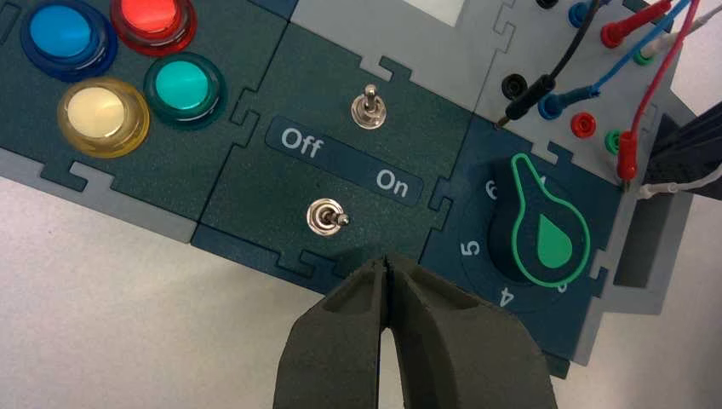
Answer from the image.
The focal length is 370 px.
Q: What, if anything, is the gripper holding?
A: The gripper is not holding anything.
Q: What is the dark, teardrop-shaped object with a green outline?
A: It is a rotary knob.
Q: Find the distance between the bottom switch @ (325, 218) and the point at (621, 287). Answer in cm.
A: 17.0
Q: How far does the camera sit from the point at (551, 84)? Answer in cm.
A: 14.8
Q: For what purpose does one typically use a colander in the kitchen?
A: A colander is typically used to drain water from foods such as pasta or washed vegetables.
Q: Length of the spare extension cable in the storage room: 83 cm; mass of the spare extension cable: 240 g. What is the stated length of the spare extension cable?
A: The stated length of the spare extension cable is 83 cm.
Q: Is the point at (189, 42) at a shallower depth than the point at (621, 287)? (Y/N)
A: Y
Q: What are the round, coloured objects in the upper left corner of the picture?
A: They are push buttons.
